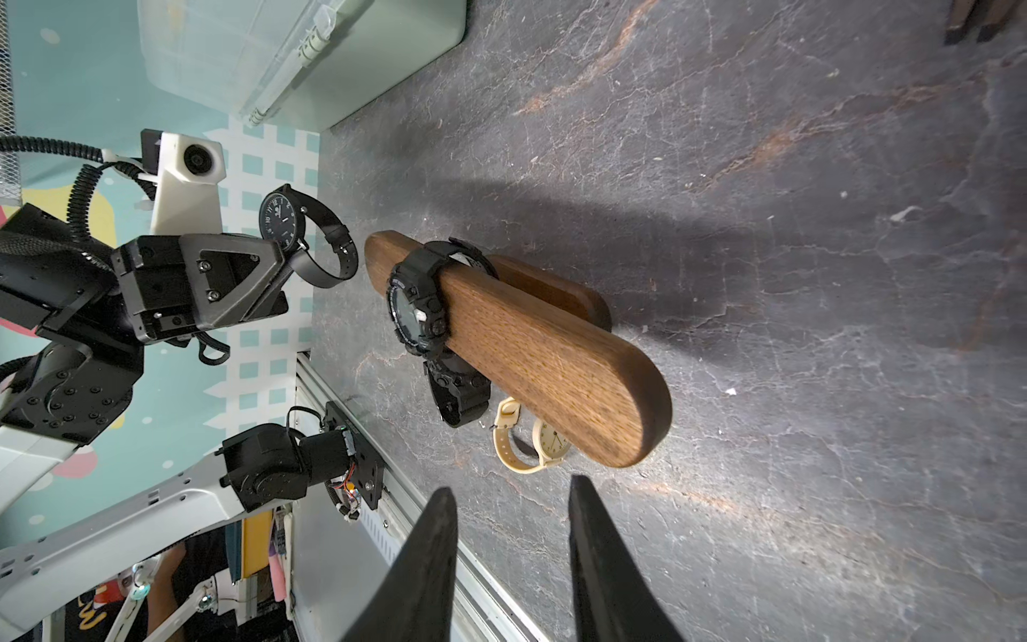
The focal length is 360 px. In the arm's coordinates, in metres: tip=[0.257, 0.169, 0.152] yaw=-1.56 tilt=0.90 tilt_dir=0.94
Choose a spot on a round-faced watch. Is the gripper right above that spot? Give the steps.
Round-faced watch: at (284, 218)
Where the gripper would land: (625, 452)
Gap right in the picture ≈ -0.220 m
Gap up in the picture ≈ 0.114 m
Picture right, in the arm's axes = (cos(yaw), sin(yaw)) = (cos(-1.56), sin(-1.56)) = (0.011, -1.000)
Picture up, in the arm's axes = (-sin(yaw), cos(yaw)) = (1.000, 0.011)
Move = gap right · picture right + gap up · picture up = -0.220 · (0.011, -1.000) + 0.114 · (1.000, 0.011) = (0.112, 0.221) m
Target = tip + move = (0.257, 0.169) + (0.112, 0.221) = (0.369, 0.390) m
Distance to move = √(0.112² + 0.221²) = 0.248 m
Lined up (within 0.02 m)? 0.248 ≥ 0.02, so no
